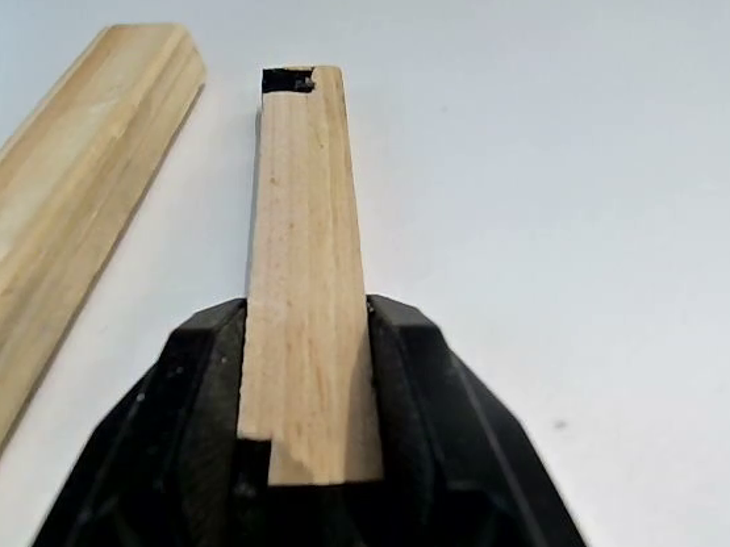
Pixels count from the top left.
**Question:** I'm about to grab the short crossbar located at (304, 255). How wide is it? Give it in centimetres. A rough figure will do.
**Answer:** ~3 cm.

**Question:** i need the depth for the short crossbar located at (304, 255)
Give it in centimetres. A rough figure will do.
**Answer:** ~10 cm.

